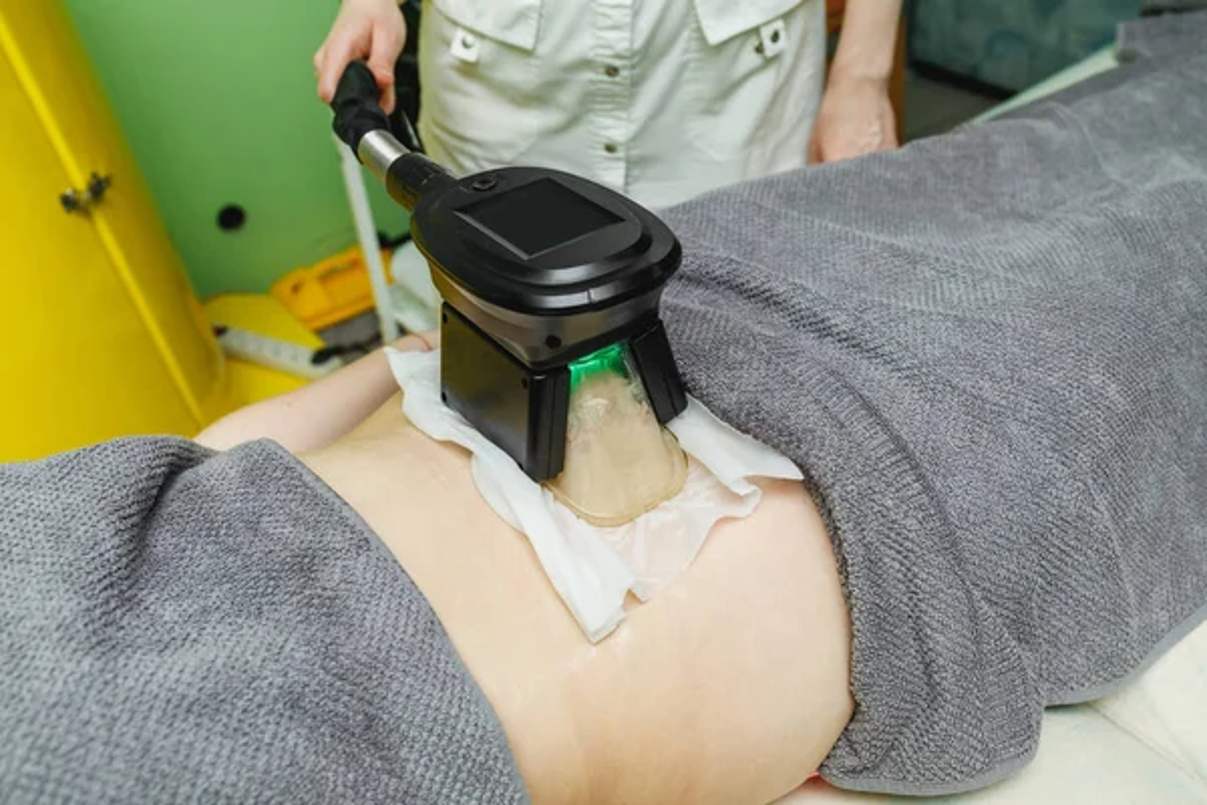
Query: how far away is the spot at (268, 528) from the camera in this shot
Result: It's roughly 83 cm from the lens.
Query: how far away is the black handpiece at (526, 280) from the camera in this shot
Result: It's roughly 79 cm from the lens.
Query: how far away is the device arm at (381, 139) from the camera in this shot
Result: It's roughly 97 cm from the lens.
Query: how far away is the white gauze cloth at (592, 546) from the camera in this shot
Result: It's roughly 88 cm from the lens.
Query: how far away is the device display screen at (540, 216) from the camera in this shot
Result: It's roughly 83 cm from the lens.
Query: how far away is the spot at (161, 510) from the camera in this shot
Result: It's roughly 84 cm from the lens.
